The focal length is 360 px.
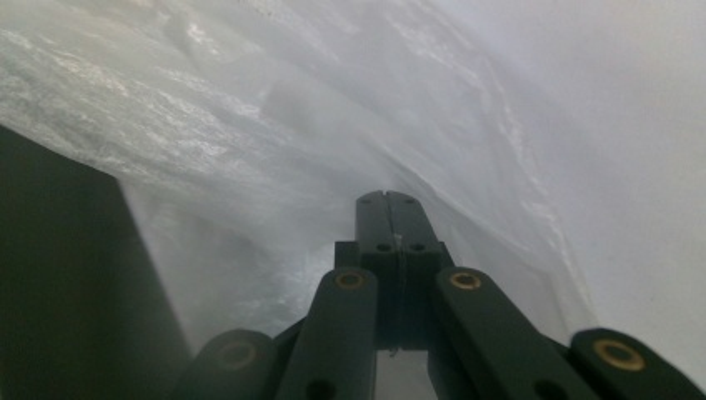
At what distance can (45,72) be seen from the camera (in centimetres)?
15.5

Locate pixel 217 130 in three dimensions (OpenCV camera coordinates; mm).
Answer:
(-52, -27, 141)

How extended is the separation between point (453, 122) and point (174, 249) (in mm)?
115

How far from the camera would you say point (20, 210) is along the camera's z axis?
0.130 meters

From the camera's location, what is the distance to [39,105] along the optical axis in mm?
149

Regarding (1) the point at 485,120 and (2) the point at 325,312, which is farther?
(1) the point at 485,120

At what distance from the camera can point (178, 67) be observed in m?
0.153

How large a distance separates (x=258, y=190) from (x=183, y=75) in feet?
0.202

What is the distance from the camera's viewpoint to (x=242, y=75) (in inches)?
5.85

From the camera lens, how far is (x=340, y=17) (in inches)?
5.77

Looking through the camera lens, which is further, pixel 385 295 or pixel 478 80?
pixel 478 80

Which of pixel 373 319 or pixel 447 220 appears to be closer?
pixel 373 319

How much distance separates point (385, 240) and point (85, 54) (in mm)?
165

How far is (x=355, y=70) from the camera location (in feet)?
0.473

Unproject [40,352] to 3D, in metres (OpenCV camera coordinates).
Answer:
(-0.098, 0.048, 0.113)

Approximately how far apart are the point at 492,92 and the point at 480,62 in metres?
0.012

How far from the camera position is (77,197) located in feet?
0.457

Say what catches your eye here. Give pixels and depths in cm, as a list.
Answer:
- box (67,282): 12.4 cm
